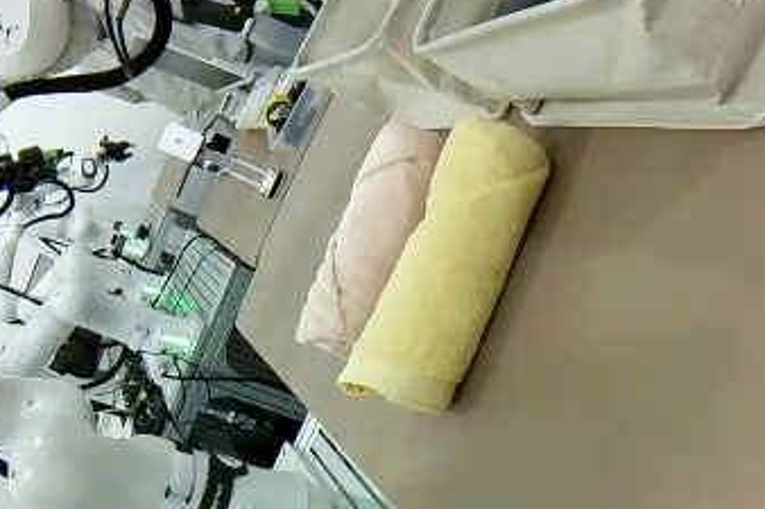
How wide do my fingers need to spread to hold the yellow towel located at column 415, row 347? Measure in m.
0.072 meters.

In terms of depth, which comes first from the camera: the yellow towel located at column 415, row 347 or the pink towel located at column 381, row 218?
The yellow towel.

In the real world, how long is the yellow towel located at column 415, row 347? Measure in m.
0.209 meters.

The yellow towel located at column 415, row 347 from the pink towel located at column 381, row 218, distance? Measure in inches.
7.3 inches.

